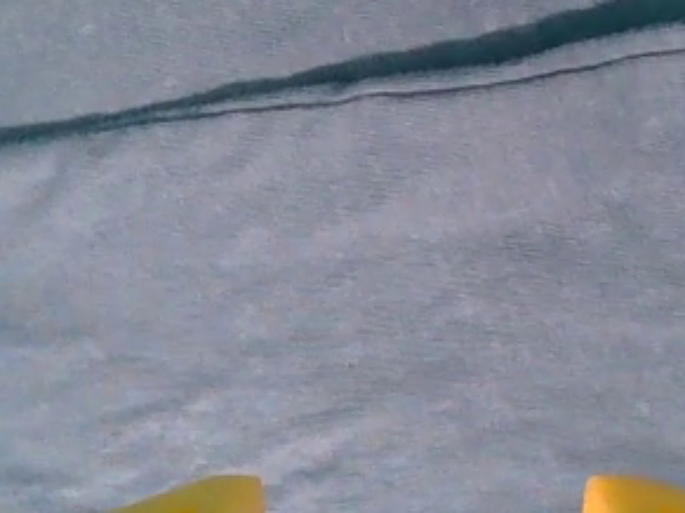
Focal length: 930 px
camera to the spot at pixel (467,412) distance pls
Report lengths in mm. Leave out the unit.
192
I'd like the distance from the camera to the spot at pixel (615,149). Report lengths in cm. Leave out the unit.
15.7
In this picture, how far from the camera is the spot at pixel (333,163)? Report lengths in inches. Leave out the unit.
7.0
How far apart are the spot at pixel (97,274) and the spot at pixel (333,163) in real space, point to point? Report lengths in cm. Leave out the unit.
6.7
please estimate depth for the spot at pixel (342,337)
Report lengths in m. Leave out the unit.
0.196
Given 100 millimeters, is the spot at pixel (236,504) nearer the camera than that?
Yep
